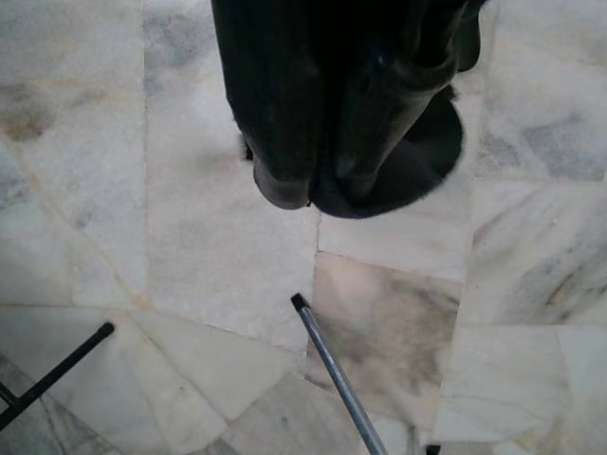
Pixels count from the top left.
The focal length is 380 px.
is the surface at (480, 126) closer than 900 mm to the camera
Yes
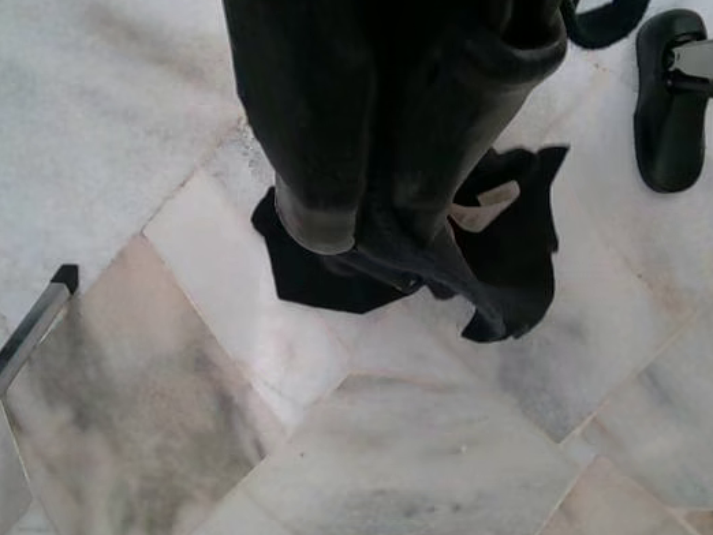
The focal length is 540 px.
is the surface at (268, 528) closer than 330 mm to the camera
No
